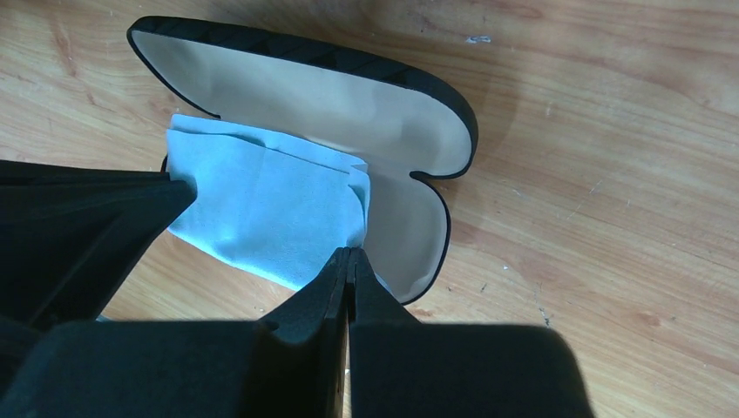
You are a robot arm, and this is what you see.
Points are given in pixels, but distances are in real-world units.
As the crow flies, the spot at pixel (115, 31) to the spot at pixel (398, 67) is 8 inches.
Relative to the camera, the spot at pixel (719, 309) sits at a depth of 6 inches.
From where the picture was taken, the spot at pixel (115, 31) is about 9 inches away.
